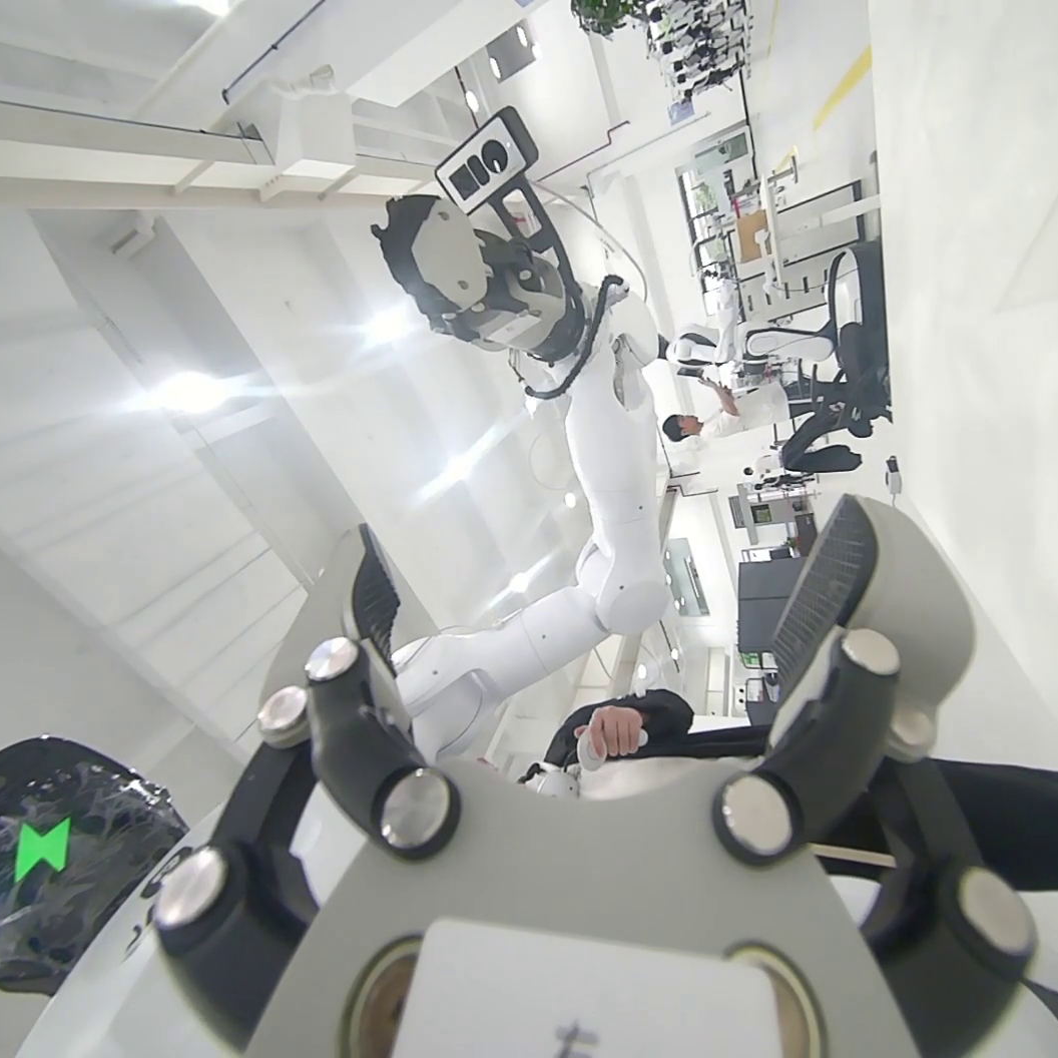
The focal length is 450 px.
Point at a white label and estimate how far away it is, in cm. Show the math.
Position in the image: (492, 990)
Edges: (412, 988), (771, 988)
Apparent size = 771 - 412 = 359 px
Real size ~ 3.7 cm
Depth = focal length * real size / apparent size = 450 * 3.7 / 359 = 4.6 cm
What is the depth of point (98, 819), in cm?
42.6
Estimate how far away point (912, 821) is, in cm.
6.7
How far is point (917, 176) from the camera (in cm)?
28.3
